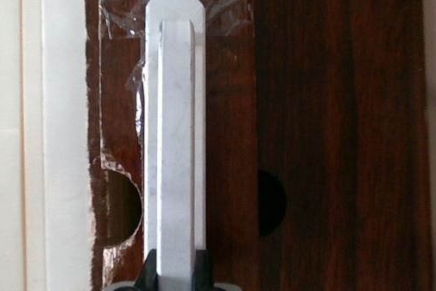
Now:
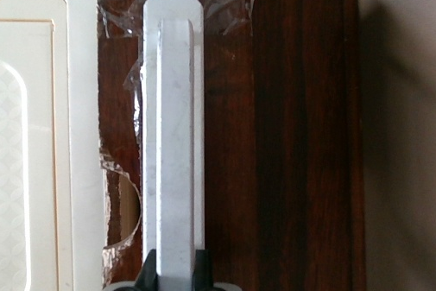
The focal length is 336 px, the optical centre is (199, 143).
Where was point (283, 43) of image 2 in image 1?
[325, 10]
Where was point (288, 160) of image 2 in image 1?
[332, 164]
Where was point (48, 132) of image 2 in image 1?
[16, 127]
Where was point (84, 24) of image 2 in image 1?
out of view
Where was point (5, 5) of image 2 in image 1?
out of view
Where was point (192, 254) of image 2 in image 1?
moved
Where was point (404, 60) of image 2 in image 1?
out of view
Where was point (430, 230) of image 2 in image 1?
out of view
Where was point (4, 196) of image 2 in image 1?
out of view
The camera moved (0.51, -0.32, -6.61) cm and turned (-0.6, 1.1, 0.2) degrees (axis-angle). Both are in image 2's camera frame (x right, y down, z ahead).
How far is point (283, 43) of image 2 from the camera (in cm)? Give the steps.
In image 1: (325, 10)
Lens distortion: small
Corrected for the turn = (325, 10) rotated by (0.6, -1.1, -0.2) degrees = (318, 6)
Shift in y = 6 - 43 = -37 px
Pixels from centre = 6 - 143 = -137 px
Depth = (focal length * move down - pixels from centre * move ahead) / shift = (336 * (-0.32) - (-137) * (-6.61)) / (-37) = (-107.52 - 905.57) / (-37) = -1013.09 / (-37) = 27.4 cm
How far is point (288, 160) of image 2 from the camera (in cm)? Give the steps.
In image 1: (332, 164)
Lens distortion: small
Corrected for the turn = (332, 164) rotated by (0.6, -1.1, -0.2) degrees = (325, 160)
Shift in x = 325 - 288 = 37 px
Pixels from centre = 325 - 199 = 126 px
Depth = (focal length * move right - pixels from centre * move ahead) / shift = (336 * 0.51 - 126 * (-6.61)) / 37 = (171.36 - (-832.86)) / 37 = 1004.22 / 37 = 27.1 cm
